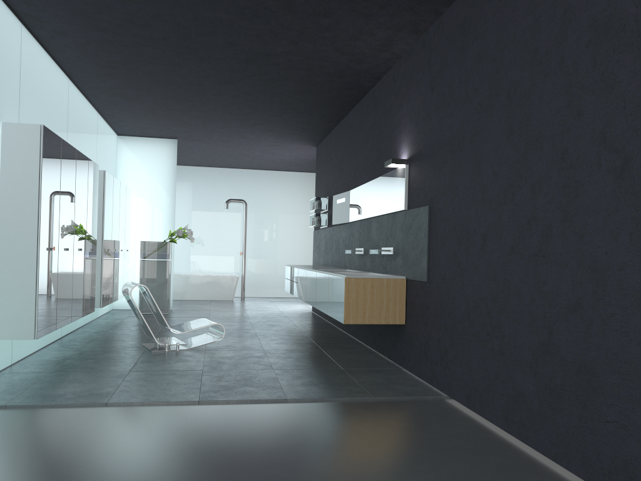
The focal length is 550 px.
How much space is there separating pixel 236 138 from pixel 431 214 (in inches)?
284

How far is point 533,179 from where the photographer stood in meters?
3.93

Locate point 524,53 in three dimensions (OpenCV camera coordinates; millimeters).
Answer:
(1505, -1465, 4086)

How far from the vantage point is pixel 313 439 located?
3.98 meters

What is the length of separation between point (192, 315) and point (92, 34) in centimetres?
624

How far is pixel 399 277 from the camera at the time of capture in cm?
646

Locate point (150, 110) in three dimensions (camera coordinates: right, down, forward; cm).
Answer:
(-302, -252, 985)

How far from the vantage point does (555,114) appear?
3.69 metres

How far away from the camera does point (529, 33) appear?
13.2 feet

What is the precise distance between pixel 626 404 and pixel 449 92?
3.44 metres

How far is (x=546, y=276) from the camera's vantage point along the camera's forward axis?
3.74 metres

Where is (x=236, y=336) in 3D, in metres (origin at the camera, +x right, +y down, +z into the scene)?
(-1.31, 1.31, 8.72)

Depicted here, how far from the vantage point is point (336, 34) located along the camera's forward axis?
6238 mm

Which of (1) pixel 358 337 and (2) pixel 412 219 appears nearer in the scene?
(2) pixel 412 219

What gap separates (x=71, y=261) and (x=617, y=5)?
6319mm

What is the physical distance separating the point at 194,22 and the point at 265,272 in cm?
1088

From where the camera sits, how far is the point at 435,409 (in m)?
4.86

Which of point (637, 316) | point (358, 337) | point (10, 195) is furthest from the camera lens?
point (358, 337)

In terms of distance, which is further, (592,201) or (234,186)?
(234,186)

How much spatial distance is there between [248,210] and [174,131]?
5.04m

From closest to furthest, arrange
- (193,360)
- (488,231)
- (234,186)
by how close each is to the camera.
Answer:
(488,231), (193,360), (234,186)

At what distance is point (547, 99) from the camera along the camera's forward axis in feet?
12.4

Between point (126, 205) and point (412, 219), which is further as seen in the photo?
point (126, 205)
